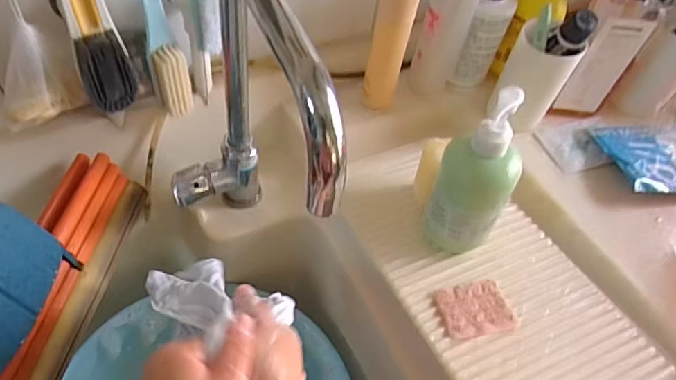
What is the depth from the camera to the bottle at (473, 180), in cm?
47.9
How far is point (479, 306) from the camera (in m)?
0.498
